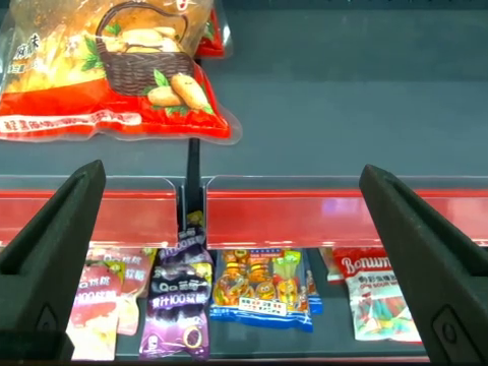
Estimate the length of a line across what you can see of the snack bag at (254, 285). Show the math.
True span ~ 15.5 cm
Edges: (216, 281), (307, 291)
Span in the image = sqrt((307 - 216)**2 + (291 - 281)**2) = 92 px
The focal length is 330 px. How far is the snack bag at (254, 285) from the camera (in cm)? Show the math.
Depth = focal length * true span / span in the image = 330 * 15.5 / 92 = 55.6 cm
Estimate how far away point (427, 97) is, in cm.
28.6
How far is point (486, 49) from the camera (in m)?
0.343
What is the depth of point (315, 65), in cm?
32.2
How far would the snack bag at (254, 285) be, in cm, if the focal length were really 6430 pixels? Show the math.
Depth = focal length * true span / span in the image = 6430 * 15.5 / 92 = 1083.3 cm
